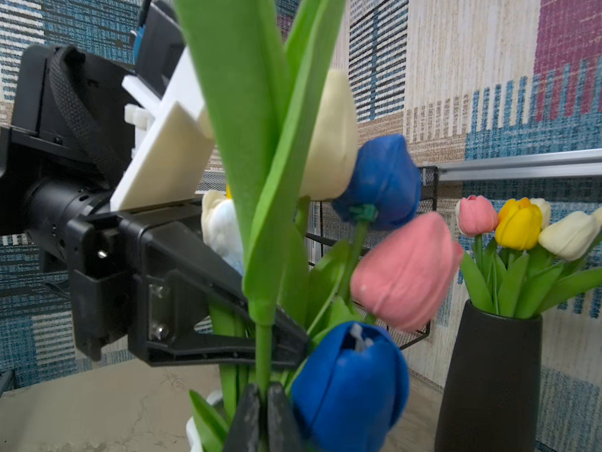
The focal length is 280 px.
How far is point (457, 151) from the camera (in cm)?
49.5
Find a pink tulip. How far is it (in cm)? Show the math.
Location: (400, 281)
Edge pixels: (376, 315), (446, 223)
Size in pixels = √((446 - 376)² + (315 - 223)²) = 116 px
Actual size ≈ 4.6 cm
Depth = focal length × actual size / size in pixels = 280 × 4.6 / 116 = 11.1 cm
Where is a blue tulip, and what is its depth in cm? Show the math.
Location: (351, 386)
Edge pixels: (317, 449), (386, 332)
Size in pixels = √((386 - 317)² + (449 - 332)²) = 136 px
Actual size ≈ 4.3 cm
Depth = focal length × actual size / size in pixels = 280 × 4.3 / 136 = 8.9 cm
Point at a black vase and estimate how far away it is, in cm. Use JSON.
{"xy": [485, 434], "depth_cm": 31.7}
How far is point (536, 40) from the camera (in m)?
0.390
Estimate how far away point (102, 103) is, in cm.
16.9
